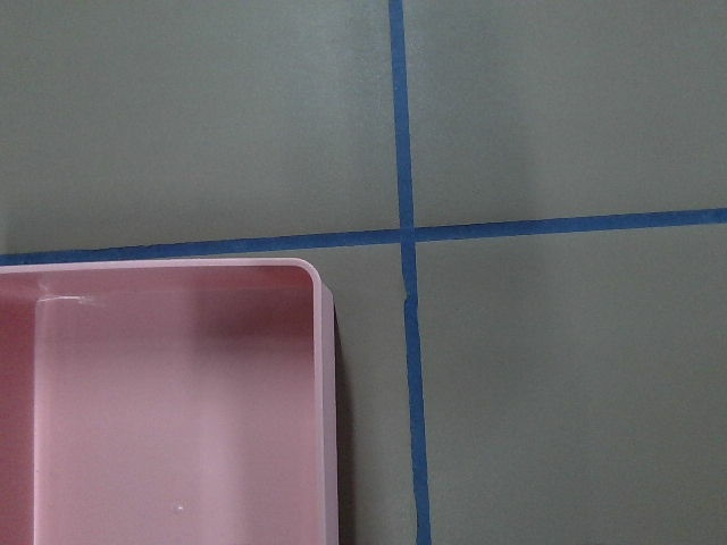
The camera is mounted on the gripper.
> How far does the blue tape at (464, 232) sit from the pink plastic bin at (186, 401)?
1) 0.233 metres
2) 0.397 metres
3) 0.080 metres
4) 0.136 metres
1) 0.233 metres
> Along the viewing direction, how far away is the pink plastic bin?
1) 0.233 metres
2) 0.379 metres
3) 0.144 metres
2) 0.379 metres
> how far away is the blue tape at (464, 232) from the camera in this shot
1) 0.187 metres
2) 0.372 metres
2) 0.372 metres
